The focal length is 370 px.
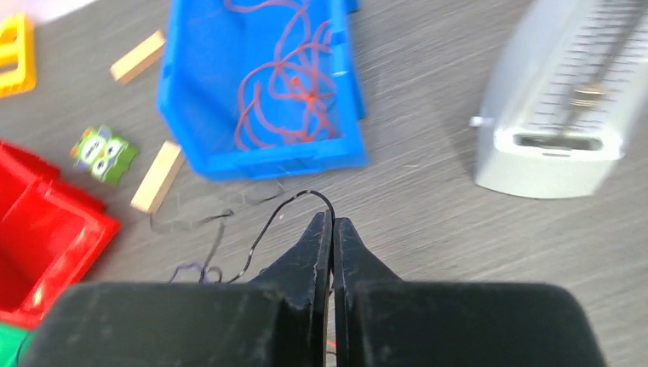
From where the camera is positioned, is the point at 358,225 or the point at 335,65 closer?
the point at 335,65

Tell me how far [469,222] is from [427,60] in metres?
0.170

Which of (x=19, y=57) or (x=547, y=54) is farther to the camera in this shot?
(x=19, y=57)

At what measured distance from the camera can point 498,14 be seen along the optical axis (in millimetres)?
364

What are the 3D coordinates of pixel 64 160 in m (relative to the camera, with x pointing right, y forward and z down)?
(-0.314, 0.454, -0.028)

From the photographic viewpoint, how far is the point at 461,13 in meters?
0.375

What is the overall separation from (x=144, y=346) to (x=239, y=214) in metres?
0.344

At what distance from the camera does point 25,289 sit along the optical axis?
384mm

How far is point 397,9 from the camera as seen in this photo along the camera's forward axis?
39.8 centimetres

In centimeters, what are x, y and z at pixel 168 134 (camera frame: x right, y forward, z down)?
(-17.7, 42.5, -5.6)

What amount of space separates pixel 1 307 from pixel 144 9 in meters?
0.389

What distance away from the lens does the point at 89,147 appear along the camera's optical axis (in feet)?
1.394

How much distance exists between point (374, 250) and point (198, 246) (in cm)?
17.4

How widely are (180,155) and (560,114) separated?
349 mm

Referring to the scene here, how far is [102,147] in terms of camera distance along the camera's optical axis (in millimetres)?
420

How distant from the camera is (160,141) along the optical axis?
0.425 metres

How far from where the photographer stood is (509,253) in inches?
11.51

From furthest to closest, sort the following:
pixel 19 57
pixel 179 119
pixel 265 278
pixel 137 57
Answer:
1. pixel 19 57
2. pixel 137 57
3. pixel 179 119
4. pixel 265 278

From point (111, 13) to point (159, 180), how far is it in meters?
0.298

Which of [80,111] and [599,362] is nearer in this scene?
[599,362]

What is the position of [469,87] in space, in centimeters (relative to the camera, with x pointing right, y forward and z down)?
(14.0, 34.6, -9.2)

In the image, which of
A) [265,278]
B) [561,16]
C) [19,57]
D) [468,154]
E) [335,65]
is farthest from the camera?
[19,57]

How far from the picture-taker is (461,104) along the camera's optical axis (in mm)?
344
